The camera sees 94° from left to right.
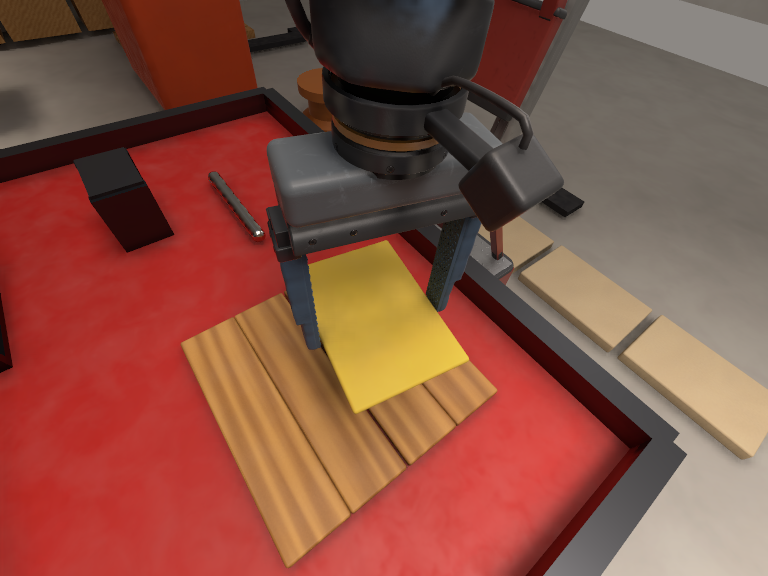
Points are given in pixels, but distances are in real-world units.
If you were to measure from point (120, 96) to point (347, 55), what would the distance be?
10.110ft

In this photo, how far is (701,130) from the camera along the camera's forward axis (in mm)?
2552

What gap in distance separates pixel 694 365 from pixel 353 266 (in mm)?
1534

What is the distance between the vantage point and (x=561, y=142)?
234.4 cm

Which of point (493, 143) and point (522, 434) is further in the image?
point (522, 434)

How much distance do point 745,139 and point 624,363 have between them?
93.37 inches

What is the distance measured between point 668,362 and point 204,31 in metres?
2.761

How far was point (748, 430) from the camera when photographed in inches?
46.48

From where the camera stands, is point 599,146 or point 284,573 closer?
point 284,573

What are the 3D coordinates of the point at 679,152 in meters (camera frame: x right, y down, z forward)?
(1.920, -0.880, 2.348)

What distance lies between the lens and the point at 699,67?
10.842 feet

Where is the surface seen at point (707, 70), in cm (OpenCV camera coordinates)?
(292.7, -196.8, 327.0)

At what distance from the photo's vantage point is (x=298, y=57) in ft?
9.673

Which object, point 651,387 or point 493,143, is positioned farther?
point 651,387

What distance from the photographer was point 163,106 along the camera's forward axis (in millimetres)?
2194

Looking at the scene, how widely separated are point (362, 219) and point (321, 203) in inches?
1.11

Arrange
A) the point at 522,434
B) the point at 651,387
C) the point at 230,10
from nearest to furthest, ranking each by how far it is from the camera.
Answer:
the point at 522,434
the point at 651,387
the point at 230,10

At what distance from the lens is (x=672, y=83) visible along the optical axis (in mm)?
3042

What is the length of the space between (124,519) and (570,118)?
3058mm

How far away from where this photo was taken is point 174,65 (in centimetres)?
204.7

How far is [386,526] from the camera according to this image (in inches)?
13.85

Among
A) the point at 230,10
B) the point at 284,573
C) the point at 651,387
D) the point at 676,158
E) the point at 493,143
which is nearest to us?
the point at 493,143

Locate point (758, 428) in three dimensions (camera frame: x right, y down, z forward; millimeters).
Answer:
(1230, 461, 1187)
